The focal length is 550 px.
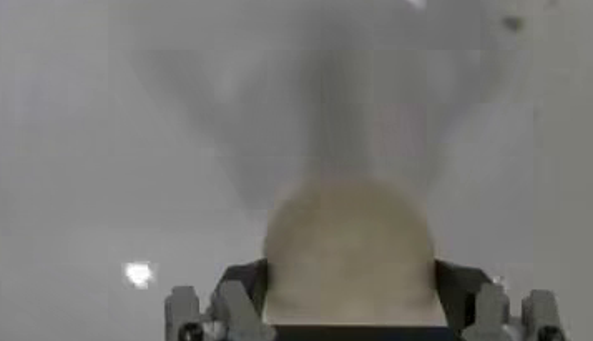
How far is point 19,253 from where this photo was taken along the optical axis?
0.292 meters

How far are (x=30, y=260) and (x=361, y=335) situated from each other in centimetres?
20.5

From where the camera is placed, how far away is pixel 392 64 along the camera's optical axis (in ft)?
1.000

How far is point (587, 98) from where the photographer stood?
0.333 m

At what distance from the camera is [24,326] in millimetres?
296

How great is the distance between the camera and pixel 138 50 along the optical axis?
292mm

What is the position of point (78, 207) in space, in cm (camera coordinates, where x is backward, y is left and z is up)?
(-29.4, 11.4, -1.9)

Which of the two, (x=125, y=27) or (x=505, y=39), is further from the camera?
(x=505, y=39)

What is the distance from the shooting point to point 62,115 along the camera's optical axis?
28.9 cm

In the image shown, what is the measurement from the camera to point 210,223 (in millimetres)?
304

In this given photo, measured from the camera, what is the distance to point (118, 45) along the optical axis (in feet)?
0.952

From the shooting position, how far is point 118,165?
29.5 cm

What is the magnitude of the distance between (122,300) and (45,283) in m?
0.040

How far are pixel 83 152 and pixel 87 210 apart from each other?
31 mm

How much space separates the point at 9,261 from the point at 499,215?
27.3 cm

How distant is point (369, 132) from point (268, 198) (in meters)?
0.069

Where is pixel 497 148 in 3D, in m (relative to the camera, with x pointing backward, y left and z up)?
(-0.315, -0.119, 0.013)

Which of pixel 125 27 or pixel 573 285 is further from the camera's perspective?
pixel 573 285

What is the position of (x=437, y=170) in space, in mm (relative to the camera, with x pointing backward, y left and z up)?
(-313, -82, 0)

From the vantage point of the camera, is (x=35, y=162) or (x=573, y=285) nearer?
(x=35, y=162)

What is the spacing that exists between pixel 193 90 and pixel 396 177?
0.124 m
